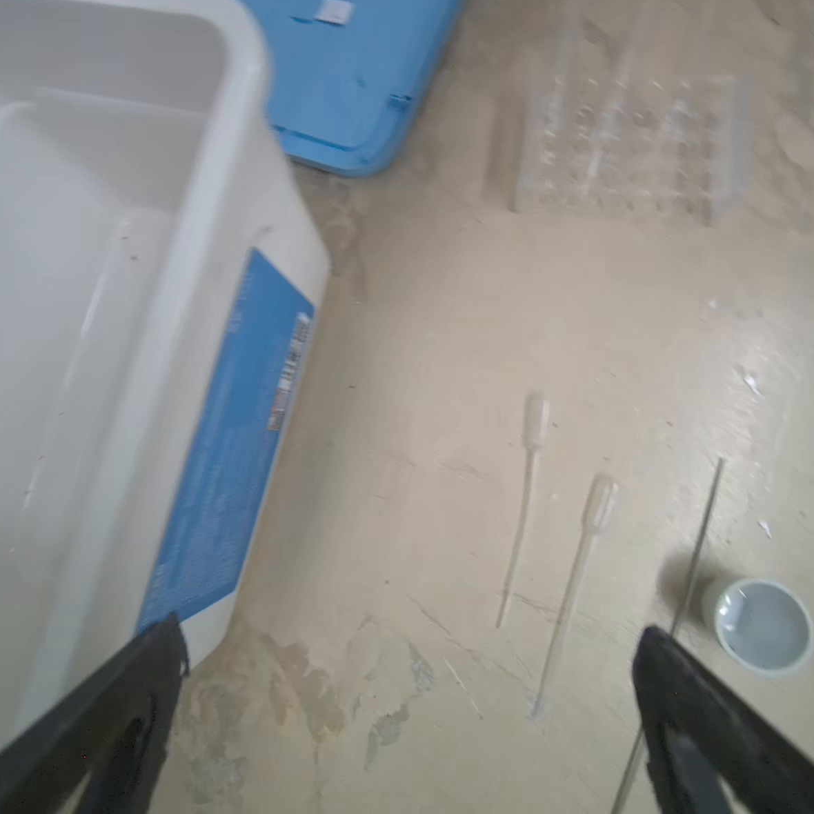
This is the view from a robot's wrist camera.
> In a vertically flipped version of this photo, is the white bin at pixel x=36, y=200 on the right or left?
left
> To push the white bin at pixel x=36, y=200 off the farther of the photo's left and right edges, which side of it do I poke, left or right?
left
